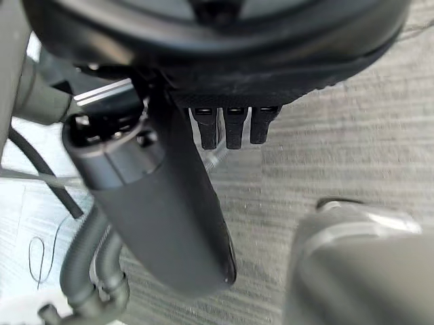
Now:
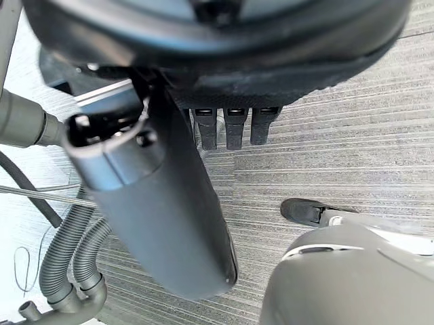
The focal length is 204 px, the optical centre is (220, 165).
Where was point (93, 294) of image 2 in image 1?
[115, 295]
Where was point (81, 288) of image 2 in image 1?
[103, 288]
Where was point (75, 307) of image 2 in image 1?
[97, 310]
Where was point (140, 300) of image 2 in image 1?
[156, 298]
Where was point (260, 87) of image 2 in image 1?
on the gripper
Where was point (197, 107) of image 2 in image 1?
on the gripper
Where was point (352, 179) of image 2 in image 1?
[402, 178]
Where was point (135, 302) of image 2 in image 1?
[152, 300]
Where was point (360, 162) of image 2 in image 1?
[412, 159]
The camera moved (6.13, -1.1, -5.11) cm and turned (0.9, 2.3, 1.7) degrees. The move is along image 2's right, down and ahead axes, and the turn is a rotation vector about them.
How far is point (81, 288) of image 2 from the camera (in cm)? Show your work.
Match in image 1: (103, 288)
Lens distortion: small
With the camera's turn undone = (103, 288) rotated by (-0.9, -2.3, -1.7) degrees = (95, 299)
Disparity in x = 95 - 81 = 14 px
Pixels from centre = 95 - 220 = -125 px
Depth = (focal length × move right - pixels from centre × move ahead) / disparity = (204 × 6.13 - (-125) × (-5.11)) / 14 = (1250.52 - 638.75) / 14 = 611.77 / 14 = 43.7 cm
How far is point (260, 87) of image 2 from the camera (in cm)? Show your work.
Match in image 1: it moves with the camera, so can't triangulate
Depth ≈ 6.0 cm
